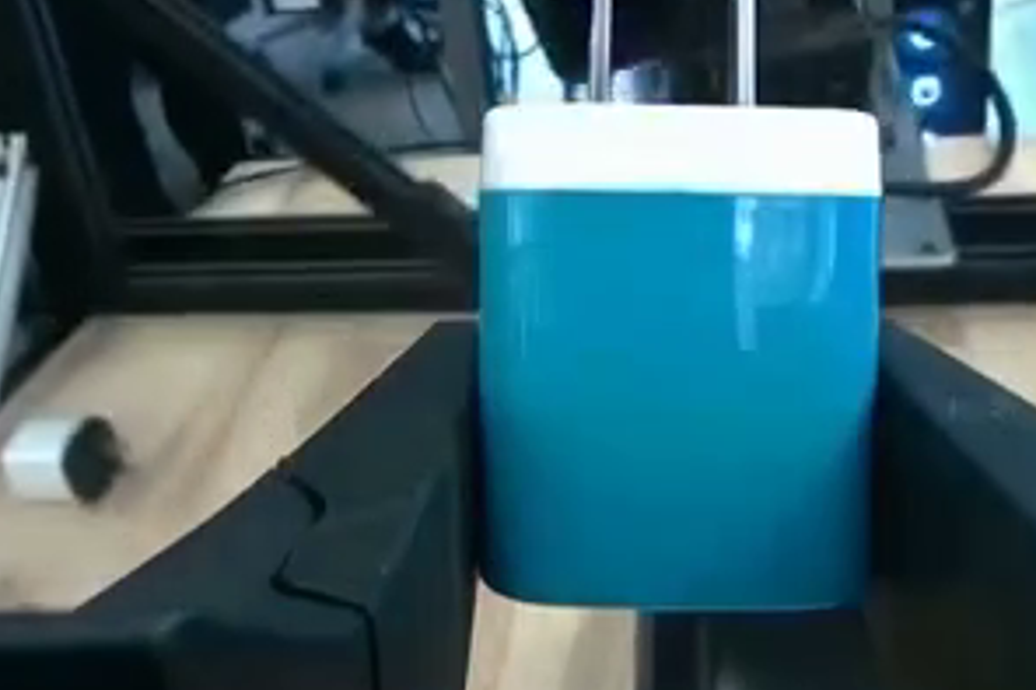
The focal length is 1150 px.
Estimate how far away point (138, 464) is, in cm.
48.7
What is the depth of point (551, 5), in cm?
29.6
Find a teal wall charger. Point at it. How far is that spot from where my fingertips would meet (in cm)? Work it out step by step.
Where the fingertips would meet: at (682, 382), depth ≈ 10.9 cm
Teal wall charger: at (680, 397), depth ≈ 8.8 cm
Ahead = object depth - fingertip depth = 8.8 - 10.9 = -2.1 cm
Right of the fingertips ≈ -0.2 cm
Down from the fingertips ≈ -0.2 cm
Total distance = √(ahead² + right² + down²) = √((-2.1)² + (-0.2)² + (-0.2)²) = 2.1 cm
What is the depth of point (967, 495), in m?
0.075
